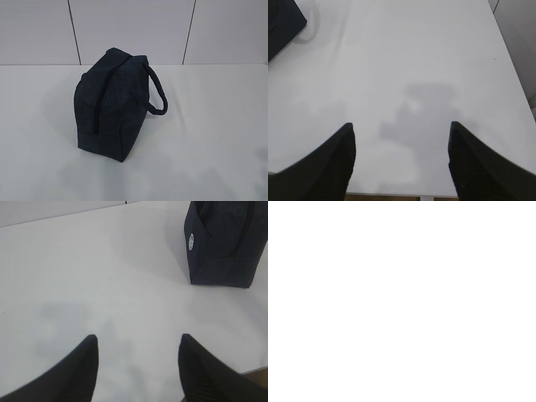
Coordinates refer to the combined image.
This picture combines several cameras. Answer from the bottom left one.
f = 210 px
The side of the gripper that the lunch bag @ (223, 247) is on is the right.
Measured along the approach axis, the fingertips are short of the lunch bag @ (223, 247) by 26.7 centimetres.
